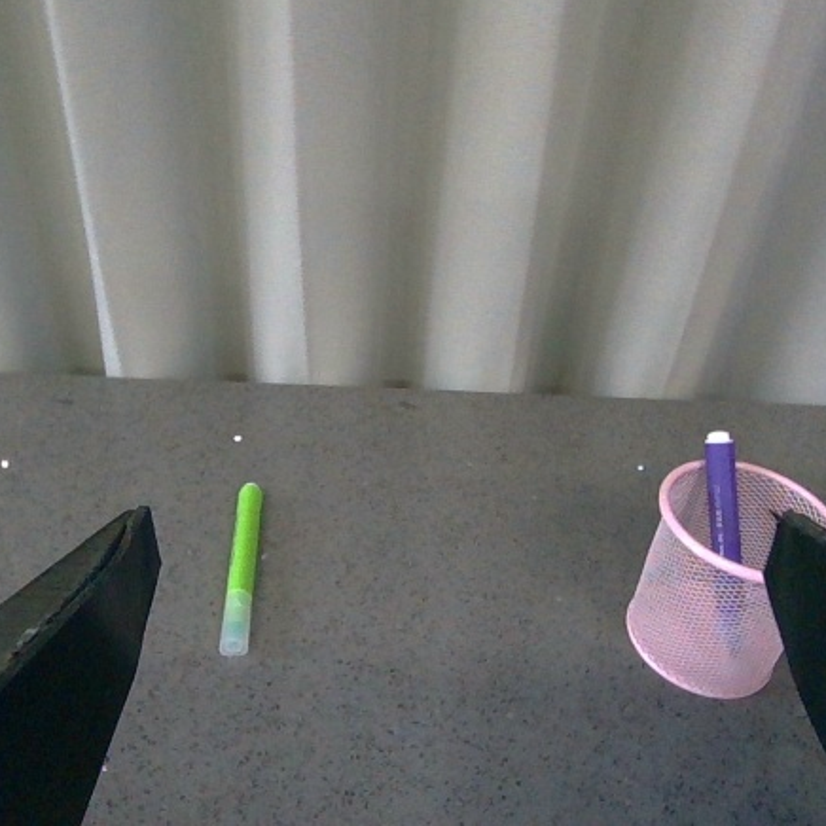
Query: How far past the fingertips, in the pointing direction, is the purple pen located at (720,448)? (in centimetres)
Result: ~25.1 centimetres.
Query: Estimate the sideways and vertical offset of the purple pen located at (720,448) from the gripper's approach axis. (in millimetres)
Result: 170 millimetres to the right; 161 millimetres down.
